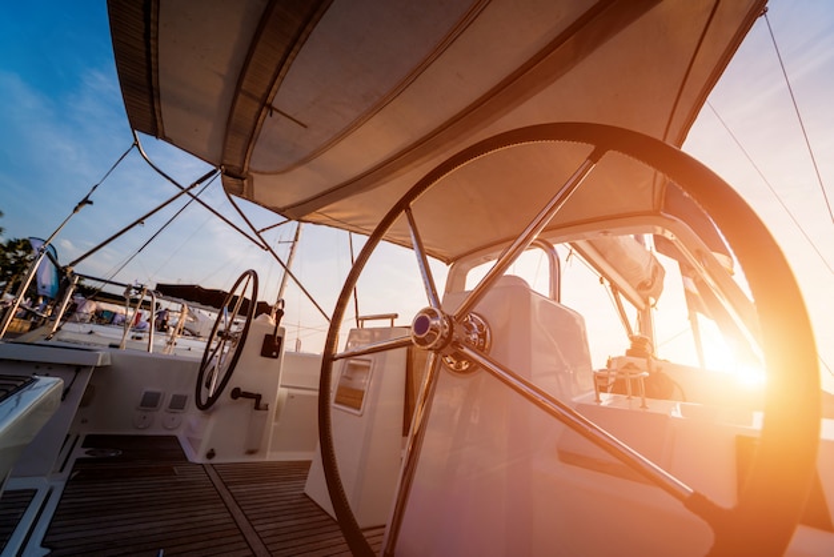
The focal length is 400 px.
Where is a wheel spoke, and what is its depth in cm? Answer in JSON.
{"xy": [578, 423], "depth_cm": 46.4}
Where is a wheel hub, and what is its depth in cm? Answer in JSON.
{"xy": [449, 332], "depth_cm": 60.5}
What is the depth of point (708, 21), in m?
0.79
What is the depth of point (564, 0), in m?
0.80
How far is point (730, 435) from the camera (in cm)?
50.7
